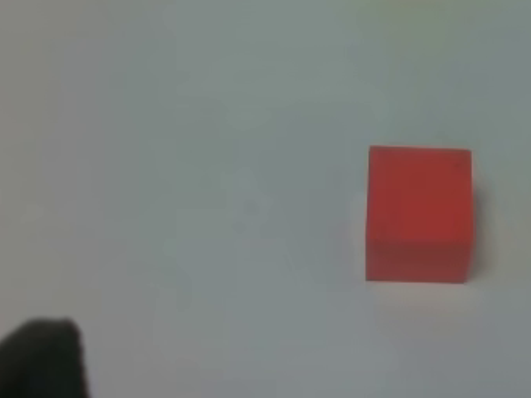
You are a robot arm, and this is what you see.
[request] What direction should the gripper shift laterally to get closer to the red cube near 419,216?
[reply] right
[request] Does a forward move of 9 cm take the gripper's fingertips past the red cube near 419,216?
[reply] no
